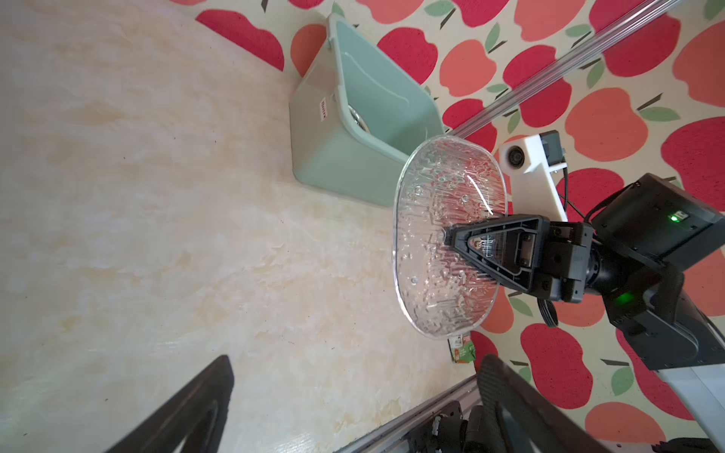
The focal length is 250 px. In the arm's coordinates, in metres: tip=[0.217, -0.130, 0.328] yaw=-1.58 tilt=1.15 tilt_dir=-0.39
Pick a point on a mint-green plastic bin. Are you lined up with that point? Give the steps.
Mint-green plastic bin: at (348, 161)
Going straight down, the gripper lands at: (180, 383)
Gap right in the image ~ 0.141 m
Gap up in the image ~ 0.320 m
Image right, in the arm's axes = (cos(yaw), sin(yaw)) = (cos(-1.58), sin(-1.58)) = (-0.009, -1.000)
Image up, in the arm's axes = (-sin(yaw), cos(yaw)) = (1.000, -0.009)
Move = gap right * image right + gap up * image up = 0.141 * (-0.009, -1.000) + 0.320 * (1.000, -0.009) = (0.319, -0.144) m
New position = tip + move = (0.217, -0.130) + (0.319, -0.144) = (0.536, -0.274) m
Length of the move = sqrt(0.319**2 + (-0.144)**2) = 0.350 m
Lined up (within 0.02 m)? 0.350 >= 0.02, so no
